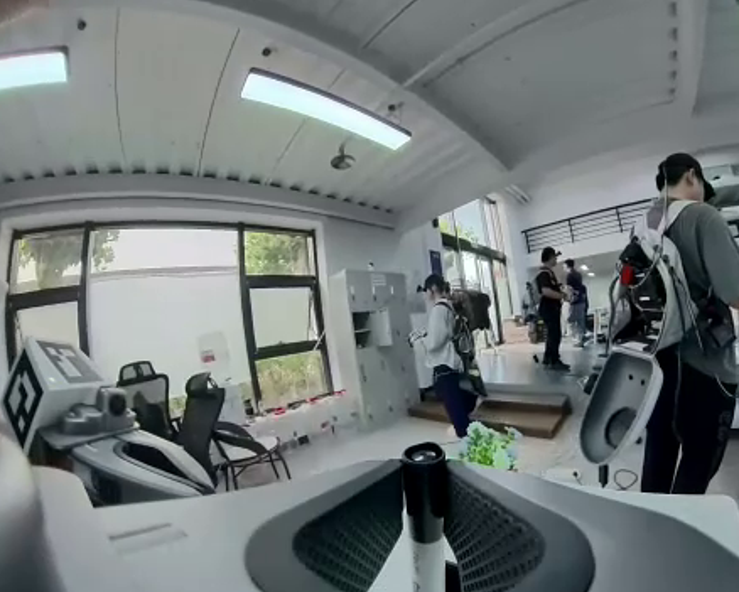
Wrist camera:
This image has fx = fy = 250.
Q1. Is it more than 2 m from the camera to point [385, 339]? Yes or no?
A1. yes

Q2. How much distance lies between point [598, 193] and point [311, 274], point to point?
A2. 6.57 m

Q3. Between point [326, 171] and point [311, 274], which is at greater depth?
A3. point [311, 274]

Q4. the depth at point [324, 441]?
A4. 2.55 m

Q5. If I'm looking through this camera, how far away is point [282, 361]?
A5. 3.02 m

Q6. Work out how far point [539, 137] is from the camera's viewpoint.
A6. 2.06 m

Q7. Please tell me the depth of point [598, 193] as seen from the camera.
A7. 4.49 m

